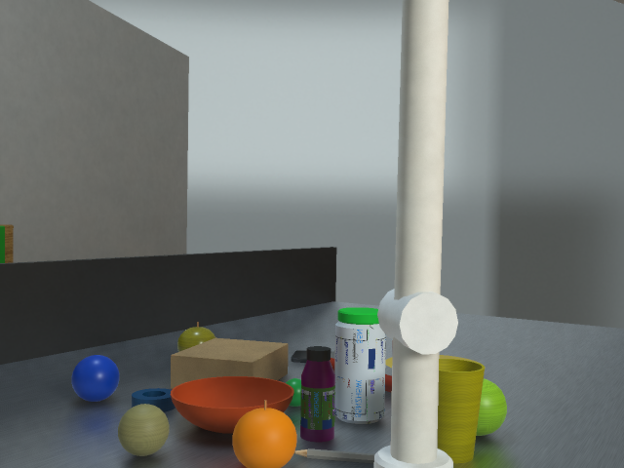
[request] The ball at <143, 430> or the bowl at <228, 397>: which one is farther away from the camera?
a) the bowl
b) the ball
[reply] a) the bowl
[request] distance camera the bottle at <318, 396>
a) 79.7 cm
b) 172.8 cm
[reply] a) 79.7 cm
[request] Give the depth of the box at <229, 360> relative to the camera.
a) 100.3 cm
b) 218.2 cm
[reply] a) 100.3 cm
[request] At what distance from the camera does point <479, 439> appear?
a) 38.7 cm
b) 172.9 cm
c) 81.8 cm
[reply] c) 81.8 cm
[request] Which is at less depth: point <35, 357> or point <339, 403>?
a) point <339, 403>
b) point <35, 357>
[reply] a) point <339, 403>
[request] How far off is point <400, 433> from whoever took this picture?
a) 64.3 cm
b) 34.1 cm
[reply] a) 64.3 cm
[request] Depth of point <271, 394> from the viewer?
a) 173.4 cm
b) 91.0 cm
c) 629.1 cm
d) 330.3 cm
[reply] b) 91.0 cm
[request] Given point <197, 443> and point <87, 339>, return the one closer to the camera.
a) point <197, 443>
b) point <87, 339>
[reply] a) point <197, 443>
